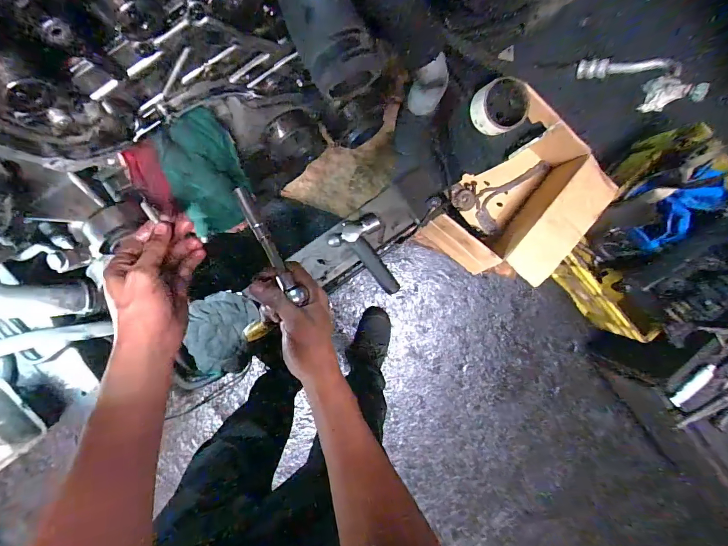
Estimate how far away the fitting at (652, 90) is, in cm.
46.3
